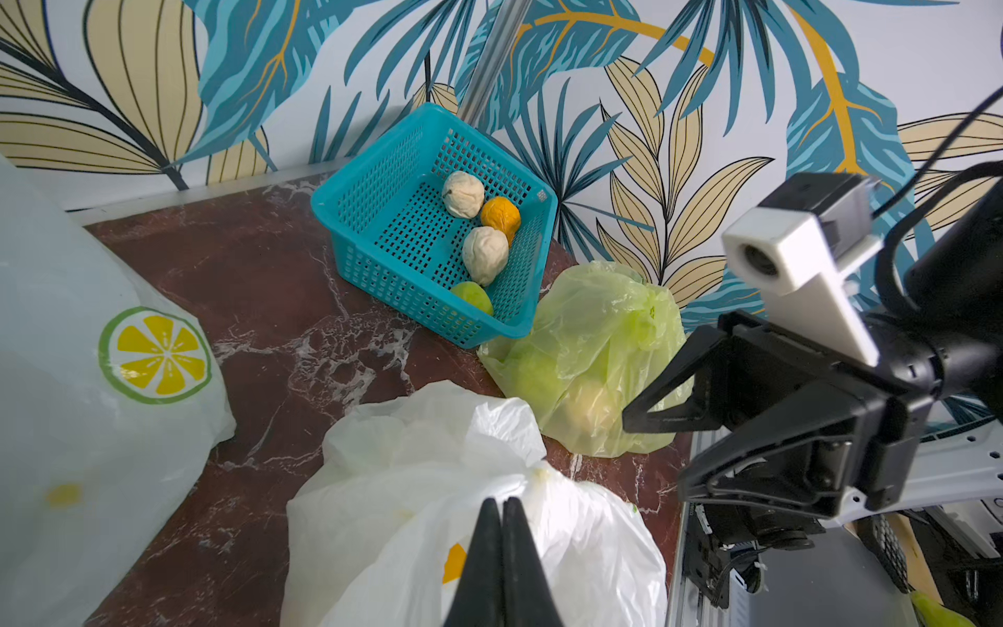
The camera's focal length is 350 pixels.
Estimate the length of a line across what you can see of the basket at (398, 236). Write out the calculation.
Physical size ≈ 26.3 cm
Edges: (349, 164), (539, 289)
Apparent size = √((539 - 349)² + (289 - 164)²) = 227 px
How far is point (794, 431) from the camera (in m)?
0.157
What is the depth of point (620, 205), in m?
0.703
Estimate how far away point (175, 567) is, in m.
0.246
